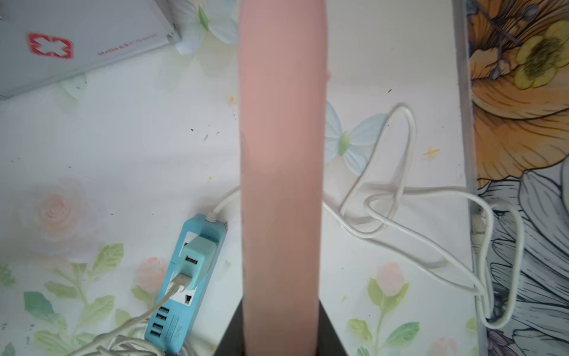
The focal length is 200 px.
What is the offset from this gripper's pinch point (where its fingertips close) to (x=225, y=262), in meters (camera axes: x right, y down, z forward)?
(-0.078, 0.054, 0.195)

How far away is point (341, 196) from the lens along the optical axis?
0.290 m

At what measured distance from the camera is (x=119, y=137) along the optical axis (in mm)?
283

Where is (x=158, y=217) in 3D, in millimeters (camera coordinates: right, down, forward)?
(-174, 42, 287)

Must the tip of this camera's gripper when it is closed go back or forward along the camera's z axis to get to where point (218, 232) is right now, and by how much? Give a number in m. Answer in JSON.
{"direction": "forward", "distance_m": 0.164}

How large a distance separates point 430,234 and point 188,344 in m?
0.387

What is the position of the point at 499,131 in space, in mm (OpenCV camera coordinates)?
(325, -76, 293)

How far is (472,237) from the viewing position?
29.6 cm

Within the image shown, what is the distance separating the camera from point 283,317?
58 millimetres

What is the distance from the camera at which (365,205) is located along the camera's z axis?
28.9 centimetres

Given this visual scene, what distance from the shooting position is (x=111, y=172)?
28.4cm

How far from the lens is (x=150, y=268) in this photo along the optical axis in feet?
0.947

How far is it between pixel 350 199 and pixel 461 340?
26.4 centimetres

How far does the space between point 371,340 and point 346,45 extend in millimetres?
404

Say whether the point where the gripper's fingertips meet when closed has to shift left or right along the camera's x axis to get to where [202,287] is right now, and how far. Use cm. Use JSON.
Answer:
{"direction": "left", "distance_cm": 10.1}

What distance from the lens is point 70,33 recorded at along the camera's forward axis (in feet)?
0.688

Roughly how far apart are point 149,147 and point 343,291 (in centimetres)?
34.3

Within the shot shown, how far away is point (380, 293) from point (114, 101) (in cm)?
46.4

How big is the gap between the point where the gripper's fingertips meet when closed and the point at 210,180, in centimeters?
22.3

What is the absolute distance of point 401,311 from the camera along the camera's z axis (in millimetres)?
297

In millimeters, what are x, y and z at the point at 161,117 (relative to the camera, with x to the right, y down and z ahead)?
(-168, -91, 283)

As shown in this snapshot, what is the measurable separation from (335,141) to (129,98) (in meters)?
0.298
